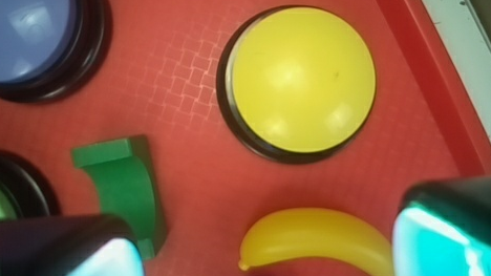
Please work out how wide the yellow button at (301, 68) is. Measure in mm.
I'd put it at 73 mm.
